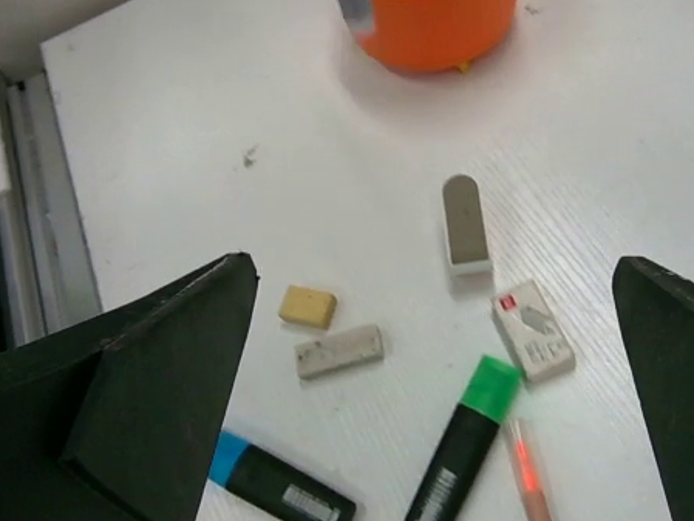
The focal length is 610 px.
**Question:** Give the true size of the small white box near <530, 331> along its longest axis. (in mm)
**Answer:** About 55 mm

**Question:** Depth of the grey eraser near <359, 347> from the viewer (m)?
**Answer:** About 0.376 m

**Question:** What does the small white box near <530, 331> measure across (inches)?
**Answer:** About 1.3 in

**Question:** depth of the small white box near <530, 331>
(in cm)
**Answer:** About 35.8 cm

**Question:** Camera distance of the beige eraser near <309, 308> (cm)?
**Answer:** About 39.4 cm

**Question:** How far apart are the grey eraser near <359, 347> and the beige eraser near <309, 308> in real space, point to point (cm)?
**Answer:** About 4.4 cm

